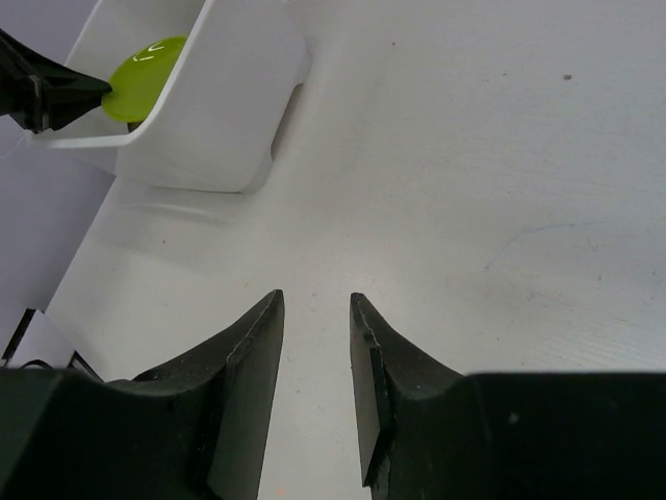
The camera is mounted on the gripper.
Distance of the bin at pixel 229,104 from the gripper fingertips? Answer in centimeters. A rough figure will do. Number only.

35

